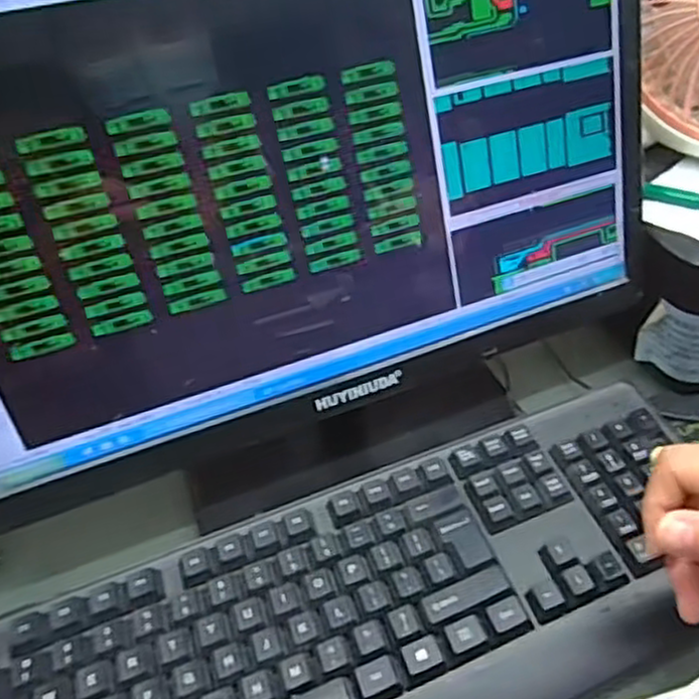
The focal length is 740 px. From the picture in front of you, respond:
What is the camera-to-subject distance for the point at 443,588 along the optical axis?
15.82 inches

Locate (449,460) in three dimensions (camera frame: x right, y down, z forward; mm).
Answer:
(63, 68, 459)

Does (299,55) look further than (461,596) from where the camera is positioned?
Yes

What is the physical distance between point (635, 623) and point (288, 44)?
724 millimetres

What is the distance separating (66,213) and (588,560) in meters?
0.326

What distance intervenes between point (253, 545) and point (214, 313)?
0.340m

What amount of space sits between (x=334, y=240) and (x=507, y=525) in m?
0.192

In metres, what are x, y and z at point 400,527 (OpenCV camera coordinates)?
(0.031, 0.101, 0.431)

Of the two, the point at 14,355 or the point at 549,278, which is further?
the point at 549,278

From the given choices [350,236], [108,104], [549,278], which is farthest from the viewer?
[108,104]

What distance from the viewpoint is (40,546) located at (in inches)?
20.01

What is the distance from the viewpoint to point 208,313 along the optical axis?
28.82 inches

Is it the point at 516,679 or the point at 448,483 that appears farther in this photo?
the point at 448,483

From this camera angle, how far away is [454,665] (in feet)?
1.248

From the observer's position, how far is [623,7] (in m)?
0.413

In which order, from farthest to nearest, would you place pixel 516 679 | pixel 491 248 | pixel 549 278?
pixel 491 248 > pixel 549 278 > pixel 516 679

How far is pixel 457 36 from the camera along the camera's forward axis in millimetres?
394

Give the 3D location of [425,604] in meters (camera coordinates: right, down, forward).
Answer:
(0.042, 0.133, 0.397)

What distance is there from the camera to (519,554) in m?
0.413

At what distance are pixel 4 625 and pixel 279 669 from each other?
146 mm

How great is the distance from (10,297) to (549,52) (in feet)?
1.129

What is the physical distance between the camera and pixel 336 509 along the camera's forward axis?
1.458 feet

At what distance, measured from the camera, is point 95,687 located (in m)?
0.392
